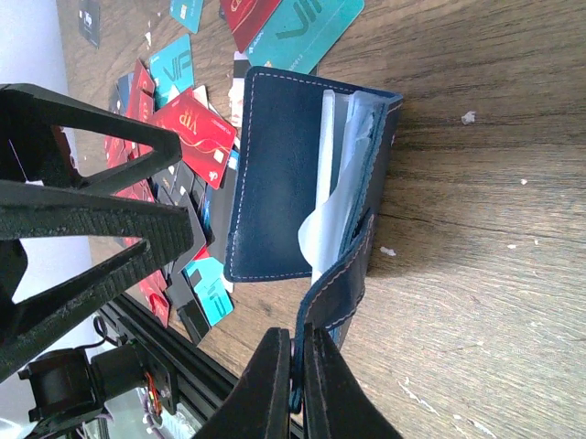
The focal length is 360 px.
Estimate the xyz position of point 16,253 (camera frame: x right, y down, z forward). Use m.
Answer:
(-0.117, 0.015, 0.151)

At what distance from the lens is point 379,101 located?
11.4 cm

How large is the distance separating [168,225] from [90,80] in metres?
0.521

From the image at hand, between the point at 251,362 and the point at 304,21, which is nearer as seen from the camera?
the point at 251,362

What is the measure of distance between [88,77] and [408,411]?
0.584 m

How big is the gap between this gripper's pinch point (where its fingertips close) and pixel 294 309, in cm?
16.9

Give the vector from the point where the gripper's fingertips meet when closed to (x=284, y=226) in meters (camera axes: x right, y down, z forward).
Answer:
(-0.005, -0.031, 0.069)

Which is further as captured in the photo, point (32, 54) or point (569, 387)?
point (32, 54)

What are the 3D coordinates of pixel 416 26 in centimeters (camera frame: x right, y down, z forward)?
(5.8, -9.0, 16.4)

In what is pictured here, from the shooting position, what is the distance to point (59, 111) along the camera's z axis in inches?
6.57

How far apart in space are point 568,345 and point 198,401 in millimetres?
384

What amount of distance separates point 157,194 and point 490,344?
337mm

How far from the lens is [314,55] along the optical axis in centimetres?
20.9

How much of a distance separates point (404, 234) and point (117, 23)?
0.424 m

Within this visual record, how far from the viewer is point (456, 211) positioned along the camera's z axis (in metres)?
0.164

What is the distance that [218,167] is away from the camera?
0.965ft

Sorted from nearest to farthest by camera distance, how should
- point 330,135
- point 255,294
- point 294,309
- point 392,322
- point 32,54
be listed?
1. point 330,135
2. point 392,322
3. point 294,309
4. point 255,294
5. point 32,54

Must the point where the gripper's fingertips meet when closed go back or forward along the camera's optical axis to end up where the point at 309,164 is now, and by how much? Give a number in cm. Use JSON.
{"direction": "forward", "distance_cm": 5.9}

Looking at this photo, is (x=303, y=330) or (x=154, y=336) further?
(x=154, y=336)

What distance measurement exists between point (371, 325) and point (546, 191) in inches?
4.58

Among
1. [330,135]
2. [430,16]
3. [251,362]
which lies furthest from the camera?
[430,16]

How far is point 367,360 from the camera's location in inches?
8.56

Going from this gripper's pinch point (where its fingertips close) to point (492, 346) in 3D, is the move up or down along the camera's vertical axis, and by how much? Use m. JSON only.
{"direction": "down", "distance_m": 0.024}

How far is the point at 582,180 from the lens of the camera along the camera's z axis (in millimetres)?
129

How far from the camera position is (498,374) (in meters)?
0.162

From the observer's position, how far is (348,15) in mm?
189

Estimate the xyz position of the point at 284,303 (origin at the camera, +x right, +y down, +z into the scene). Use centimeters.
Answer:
(-0.5, 6.3, 26.8)
